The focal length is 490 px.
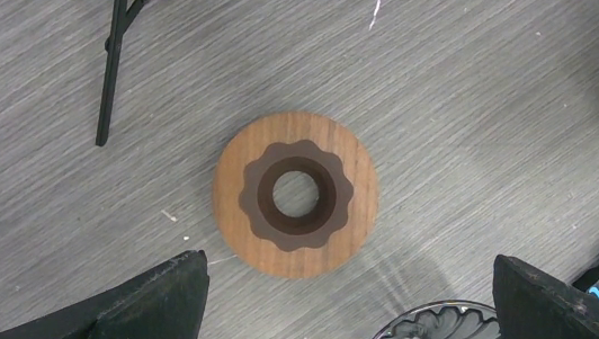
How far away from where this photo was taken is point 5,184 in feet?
1.040

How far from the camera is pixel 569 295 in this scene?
9.7 centimetres

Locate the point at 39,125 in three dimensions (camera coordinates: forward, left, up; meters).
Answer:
(0.318, 0.157, 0.026)

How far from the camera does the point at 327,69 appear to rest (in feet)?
1.057

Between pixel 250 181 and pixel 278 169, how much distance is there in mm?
20

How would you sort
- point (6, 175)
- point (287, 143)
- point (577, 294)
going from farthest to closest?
1. point (6, 175)
2. point (287, 143)
3. point (577, 294)

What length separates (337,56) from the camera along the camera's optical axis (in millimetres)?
322

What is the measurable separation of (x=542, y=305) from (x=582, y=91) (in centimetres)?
28.0

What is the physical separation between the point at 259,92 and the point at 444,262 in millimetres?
168

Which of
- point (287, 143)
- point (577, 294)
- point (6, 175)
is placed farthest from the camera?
point (6, 175)

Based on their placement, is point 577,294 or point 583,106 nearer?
point 577,294

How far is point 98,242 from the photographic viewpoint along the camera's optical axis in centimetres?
31.8

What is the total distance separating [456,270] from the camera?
32.3cm

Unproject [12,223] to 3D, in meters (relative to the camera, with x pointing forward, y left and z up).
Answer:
(0.317, 0.174, -0.034)

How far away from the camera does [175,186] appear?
0.319 metres

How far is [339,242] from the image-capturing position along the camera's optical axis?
0.295 meters

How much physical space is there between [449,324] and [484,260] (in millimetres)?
76

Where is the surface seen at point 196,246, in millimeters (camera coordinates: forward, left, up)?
(319, 65, -50)

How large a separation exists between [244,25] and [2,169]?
0.172 metres

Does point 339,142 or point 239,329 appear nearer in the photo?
point 339,142

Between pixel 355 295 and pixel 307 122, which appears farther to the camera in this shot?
pixel 355 295

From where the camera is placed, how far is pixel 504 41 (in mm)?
325

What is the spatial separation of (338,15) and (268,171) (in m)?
0.114
